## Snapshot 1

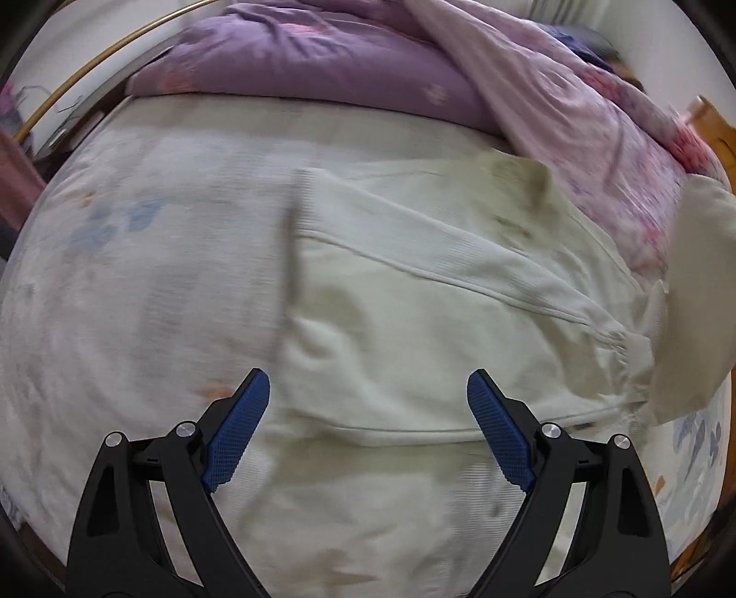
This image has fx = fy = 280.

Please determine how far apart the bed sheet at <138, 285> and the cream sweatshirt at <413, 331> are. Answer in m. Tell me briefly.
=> Roughly 0.231 m.
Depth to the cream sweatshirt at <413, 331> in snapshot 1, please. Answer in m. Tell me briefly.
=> Looks like 0.195 m.
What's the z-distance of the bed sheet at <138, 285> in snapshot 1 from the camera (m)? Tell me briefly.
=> Somewhere near 0.182 m.
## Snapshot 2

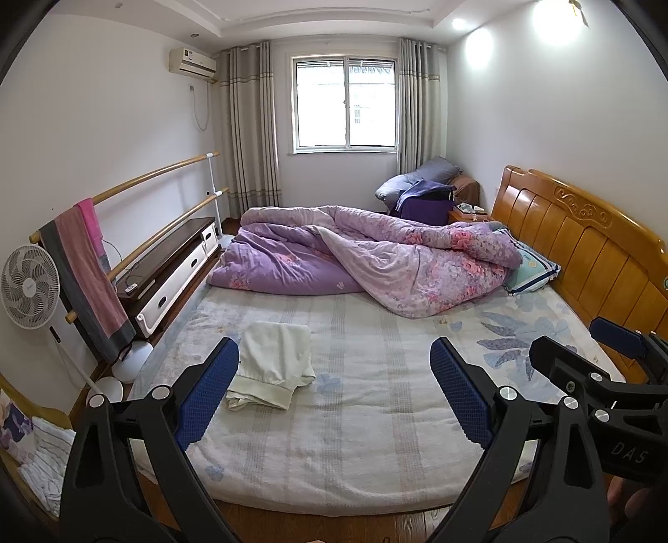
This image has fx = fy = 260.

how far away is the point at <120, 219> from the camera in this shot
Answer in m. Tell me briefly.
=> 1.434 m.
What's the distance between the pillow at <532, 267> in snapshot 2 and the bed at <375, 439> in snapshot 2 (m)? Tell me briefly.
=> Roughly 1.224 m.
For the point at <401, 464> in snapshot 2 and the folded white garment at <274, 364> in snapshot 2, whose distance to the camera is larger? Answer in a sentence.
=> The folded white garment at <274, 364> in snapshot 2 is more distant.
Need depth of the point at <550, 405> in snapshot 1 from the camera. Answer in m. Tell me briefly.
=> Approximately 0.185 m.
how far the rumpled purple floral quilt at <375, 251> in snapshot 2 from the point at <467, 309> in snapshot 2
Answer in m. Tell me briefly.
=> 0.522 m or so.
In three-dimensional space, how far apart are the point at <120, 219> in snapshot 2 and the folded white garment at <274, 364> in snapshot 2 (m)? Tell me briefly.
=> About 1.755 m.
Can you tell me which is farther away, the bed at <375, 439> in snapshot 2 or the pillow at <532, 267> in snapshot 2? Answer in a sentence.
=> The pillow is the more distant one.
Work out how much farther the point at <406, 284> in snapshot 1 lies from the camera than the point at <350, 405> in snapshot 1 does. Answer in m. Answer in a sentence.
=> The point at <406, 284> in snapshot 1 is farther by 0.038 m.
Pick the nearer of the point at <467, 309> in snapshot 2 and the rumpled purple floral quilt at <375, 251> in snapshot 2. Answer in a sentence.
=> The point at <467, 309> in snapshot 2 is closer.
